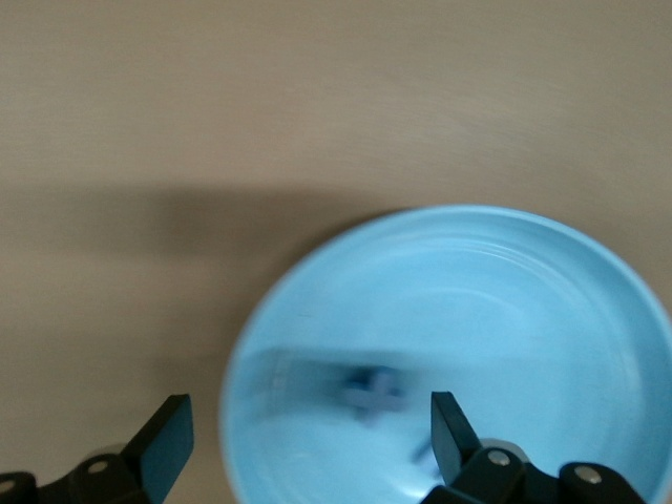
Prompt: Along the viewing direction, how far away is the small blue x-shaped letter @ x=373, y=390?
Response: Estimated at 19 centimetres.

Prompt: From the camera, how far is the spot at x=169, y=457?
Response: 13 centimetres.

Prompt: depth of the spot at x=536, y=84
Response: Approximately 17 centimetres.

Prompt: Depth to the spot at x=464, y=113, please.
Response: 17 centimetres.

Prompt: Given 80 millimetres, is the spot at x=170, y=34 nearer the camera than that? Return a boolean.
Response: False

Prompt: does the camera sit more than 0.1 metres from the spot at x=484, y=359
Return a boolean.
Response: True

